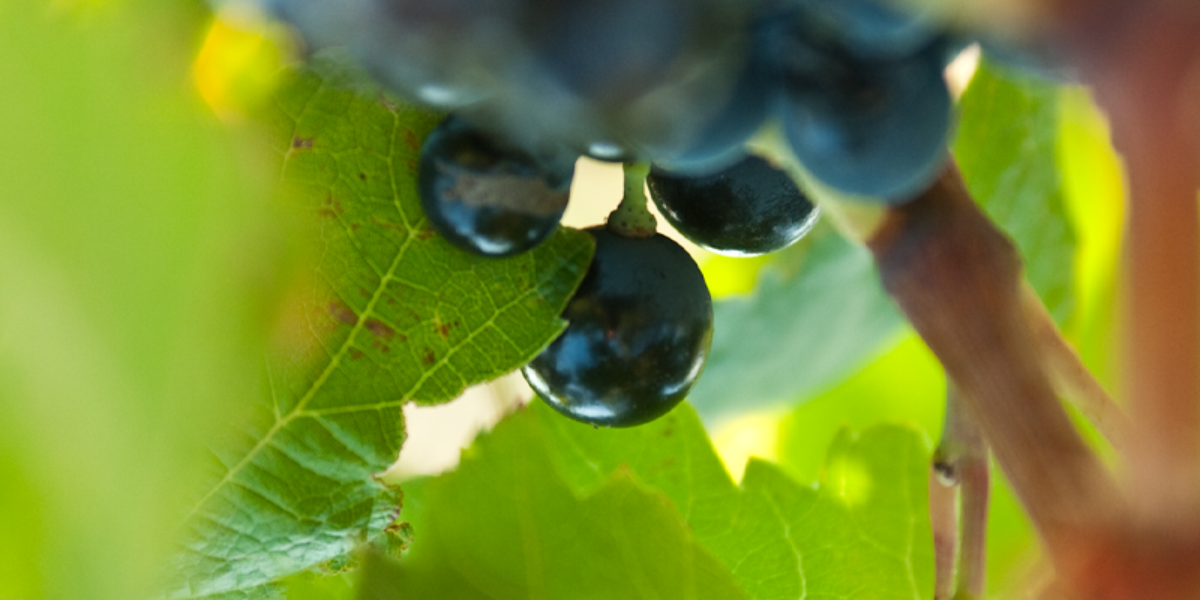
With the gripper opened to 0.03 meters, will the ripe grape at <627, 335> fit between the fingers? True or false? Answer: True.
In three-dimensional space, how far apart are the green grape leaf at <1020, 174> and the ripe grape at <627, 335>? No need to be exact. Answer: 0.07 meters or so.
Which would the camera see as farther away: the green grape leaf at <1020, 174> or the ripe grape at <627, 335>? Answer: Probably the green grape leaf.
